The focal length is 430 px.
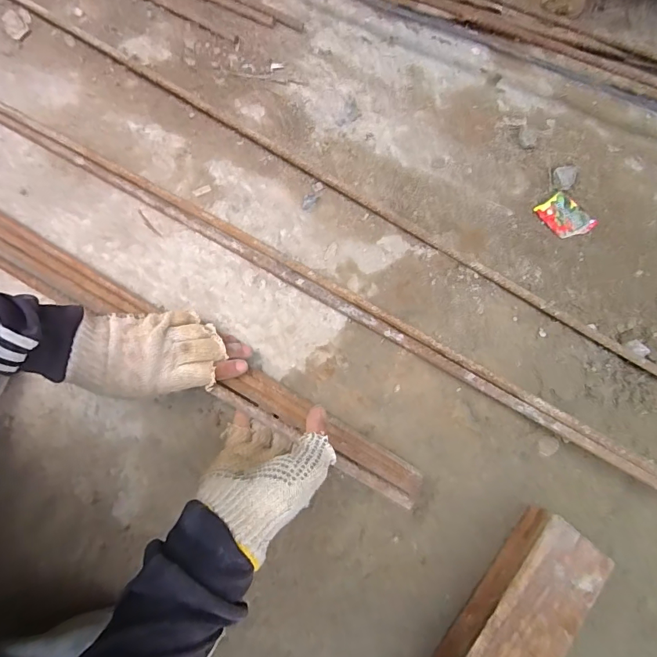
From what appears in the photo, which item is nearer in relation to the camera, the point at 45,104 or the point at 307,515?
the point at 307,515

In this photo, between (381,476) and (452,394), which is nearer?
(381,476)

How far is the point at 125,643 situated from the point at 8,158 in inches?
24.13

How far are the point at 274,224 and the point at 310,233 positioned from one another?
0.049m

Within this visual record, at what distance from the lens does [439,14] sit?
25.52 inches

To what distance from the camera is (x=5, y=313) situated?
357mm

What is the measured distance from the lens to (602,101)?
23.66 inches

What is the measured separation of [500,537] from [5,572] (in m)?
0.537

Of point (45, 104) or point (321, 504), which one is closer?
point (321, 504)

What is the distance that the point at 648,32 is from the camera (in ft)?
2.127

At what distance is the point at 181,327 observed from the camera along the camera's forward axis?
1.503 ft

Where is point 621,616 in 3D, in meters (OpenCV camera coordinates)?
(0.314, 0.308, 0.467)

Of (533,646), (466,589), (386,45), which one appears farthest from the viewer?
(386,45)

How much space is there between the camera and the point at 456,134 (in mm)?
598

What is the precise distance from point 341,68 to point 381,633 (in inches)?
28.07

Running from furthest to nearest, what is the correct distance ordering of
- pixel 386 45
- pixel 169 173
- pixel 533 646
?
pixel 386 45 → pixel 169 173 → pixel 533 646

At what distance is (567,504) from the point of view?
0.493 metres

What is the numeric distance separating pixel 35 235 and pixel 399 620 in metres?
0.609

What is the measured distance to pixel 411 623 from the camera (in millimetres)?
454

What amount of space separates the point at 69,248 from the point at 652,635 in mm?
806

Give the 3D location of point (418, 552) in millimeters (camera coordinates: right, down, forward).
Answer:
(96, 240, 466)

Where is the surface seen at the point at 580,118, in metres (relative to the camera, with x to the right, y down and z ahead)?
(0.348, -0.291, 0.602)

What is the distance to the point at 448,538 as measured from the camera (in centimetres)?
46.8
